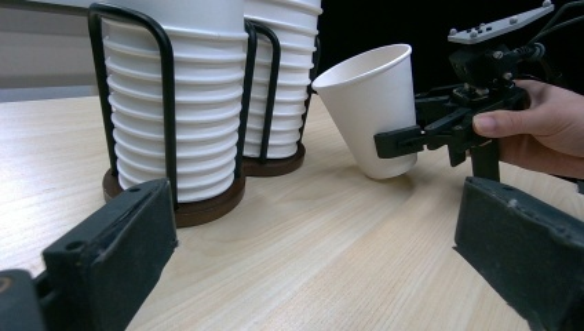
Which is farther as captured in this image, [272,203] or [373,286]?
[272,203]

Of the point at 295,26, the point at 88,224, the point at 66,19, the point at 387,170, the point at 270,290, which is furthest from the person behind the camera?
the point at 66,19

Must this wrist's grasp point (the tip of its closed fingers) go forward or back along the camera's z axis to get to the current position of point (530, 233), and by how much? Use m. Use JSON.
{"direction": "back", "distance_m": 0.047}

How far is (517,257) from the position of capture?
0.230ft

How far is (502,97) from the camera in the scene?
10.04 inches

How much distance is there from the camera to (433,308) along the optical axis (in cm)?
17.3

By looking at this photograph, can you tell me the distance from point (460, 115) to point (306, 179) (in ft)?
0.48

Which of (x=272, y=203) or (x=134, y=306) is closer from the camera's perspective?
(x=134, y=306)

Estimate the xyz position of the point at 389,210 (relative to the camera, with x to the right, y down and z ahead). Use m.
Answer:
(0.085, 0.039, 0.263)

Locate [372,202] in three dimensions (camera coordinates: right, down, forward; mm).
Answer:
(73, 33, 271)

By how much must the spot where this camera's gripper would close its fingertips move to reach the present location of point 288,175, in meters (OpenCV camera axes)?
(-0.013, 0.002, 0.177)

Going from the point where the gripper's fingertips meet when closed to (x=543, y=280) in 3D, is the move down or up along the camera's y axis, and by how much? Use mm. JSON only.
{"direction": "down", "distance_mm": 17}

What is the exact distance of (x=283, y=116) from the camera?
10.54 inches

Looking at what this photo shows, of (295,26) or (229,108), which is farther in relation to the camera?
(295,26)

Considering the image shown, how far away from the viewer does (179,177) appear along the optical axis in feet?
0.64

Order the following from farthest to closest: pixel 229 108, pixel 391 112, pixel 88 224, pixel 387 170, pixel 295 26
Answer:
1. pixel 387 170
2. pixel 391 112
3. pixel 295 26
4. pixel 229 108
5. pixel 88 224

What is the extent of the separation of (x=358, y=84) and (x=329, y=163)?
0.347 ft

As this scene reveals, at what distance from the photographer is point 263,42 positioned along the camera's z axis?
234 millimetres

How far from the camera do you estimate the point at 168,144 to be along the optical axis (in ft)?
0.58

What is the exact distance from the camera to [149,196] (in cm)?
7.9

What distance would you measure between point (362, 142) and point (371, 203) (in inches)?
2.25

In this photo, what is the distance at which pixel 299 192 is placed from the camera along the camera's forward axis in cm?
26.6

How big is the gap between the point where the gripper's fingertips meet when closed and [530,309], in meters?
0.07

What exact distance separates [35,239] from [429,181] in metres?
0.34

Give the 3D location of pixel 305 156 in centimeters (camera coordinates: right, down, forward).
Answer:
(1.5, -1.0, 33.7)

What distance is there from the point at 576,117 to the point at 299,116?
225 mm
